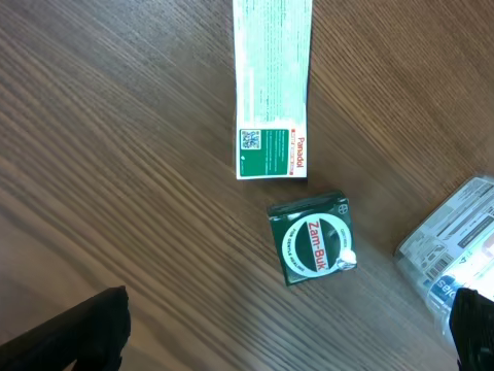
What is the green-and-white box at <272, 21>'s position relative to the fingertips, in the tool frame? A rough figure will do.
Answer:
left 0.01 meters, up 0.07 meters, forward 0.17 meters
how far is the hand from the small dark green Zam-Buk box at <310, 222> at the finger tips
A rough figure will do.
Answer:
roughly 0.16 meters
